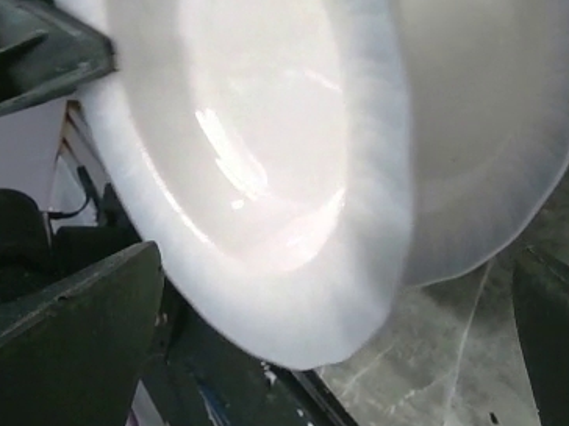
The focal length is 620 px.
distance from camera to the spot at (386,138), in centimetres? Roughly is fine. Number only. 13
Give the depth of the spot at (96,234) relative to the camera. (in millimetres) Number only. 515
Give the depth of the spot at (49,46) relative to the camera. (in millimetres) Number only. 270
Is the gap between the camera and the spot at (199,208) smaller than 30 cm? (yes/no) yes
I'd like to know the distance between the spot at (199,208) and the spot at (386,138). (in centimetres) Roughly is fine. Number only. 13
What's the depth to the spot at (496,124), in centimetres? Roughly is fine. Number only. 25
